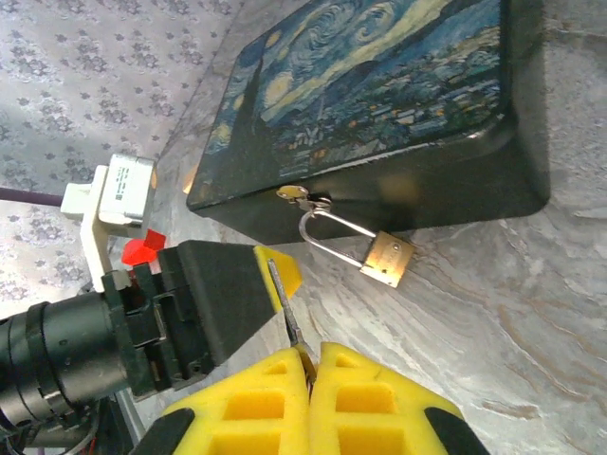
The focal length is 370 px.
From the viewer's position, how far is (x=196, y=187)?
0.302 metres

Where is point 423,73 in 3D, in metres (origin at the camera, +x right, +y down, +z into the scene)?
(0.057, -0.075, 0.178)

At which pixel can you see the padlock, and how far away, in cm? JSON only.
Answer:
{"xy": [389, 258], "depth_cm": 23.3}

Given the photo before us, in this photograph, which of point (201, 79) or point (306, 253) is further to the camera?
point (201, 79)

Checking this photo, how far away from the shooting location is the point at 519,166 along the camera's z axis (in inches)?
6.57

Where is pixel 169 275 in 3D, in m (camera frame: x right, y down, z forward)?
(-0.062, 0.022, 0.169)

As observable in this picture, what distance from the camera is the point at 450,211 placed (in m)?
0.215

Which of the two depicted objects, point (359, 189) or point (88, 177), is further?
point (88, 177)

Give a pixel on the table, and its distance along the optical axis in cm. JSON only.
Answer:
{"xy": [531, 313], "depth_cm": 18.3}

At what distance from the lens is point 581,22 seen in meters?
0.227

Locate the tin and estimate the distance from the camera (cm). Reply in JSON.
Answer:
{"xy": [379, 85], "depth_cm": 19.6}

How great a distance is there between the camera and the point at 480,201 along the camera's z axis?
196 mm

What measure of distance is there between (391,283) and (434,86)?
11.9 cm

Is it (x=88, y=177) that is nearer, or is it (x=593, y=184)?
(x=593, y=184)

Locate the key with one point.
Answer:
[283,301]

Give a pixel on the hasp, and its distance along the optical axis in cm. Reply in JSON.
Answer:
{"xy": [302, 197], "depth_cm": 22.6}

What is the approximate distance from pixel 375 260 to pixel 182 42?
0.648m

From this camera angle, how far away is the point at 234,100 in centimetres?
32.1

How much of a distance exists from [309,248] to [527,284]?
0.165m

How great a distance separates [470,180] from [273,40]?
0.731ft

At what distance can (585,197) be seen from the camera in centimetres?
18.7

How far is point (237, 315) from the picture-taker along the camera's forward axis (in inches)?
6.77
